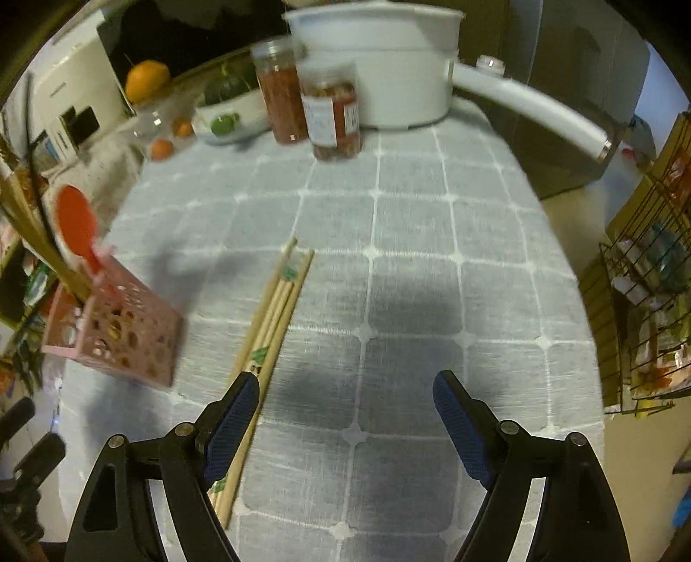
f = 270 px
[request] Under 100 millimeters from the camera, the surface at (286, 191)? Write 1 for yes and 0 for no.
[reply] 0
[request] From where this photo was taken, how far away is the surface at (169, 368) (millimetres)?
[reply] 181
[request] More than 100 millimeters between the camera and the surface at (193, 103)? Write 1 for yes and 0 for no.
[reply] 1
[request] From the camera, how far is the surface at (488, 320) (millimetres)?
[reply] 179
